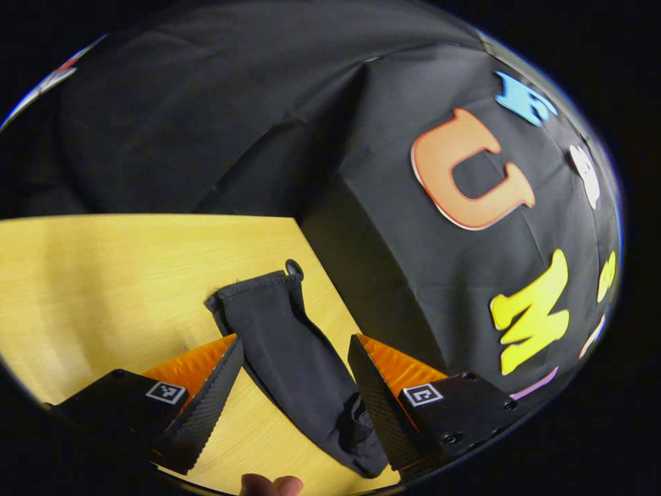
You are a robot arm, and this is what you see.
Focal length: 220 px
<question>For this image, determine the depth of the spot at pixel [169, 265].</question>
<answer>20.3 centimetres</answer>
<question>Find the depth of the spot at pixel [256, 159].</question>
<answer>55.0 centimetres</answer>
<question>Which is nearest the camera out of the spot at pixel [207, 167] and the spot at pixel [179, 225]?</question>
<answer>The spot at pixel [179, 225]</answer>
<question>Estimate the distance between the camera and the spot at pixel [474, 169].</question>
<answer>41.9 centimetres</answer>
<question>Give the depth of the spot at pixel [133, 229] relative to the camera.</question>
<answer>17.8 centimetres</answer>
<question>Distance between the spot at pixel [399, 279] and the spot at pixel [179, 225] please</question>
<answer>45.1 centimetres</answer>
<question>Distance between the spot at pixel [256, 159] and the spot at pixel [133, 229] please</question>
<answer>45.4 centimetres</answer>
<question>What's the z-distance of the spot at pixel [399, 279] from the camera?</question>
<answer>48.6 centimetres</answer>
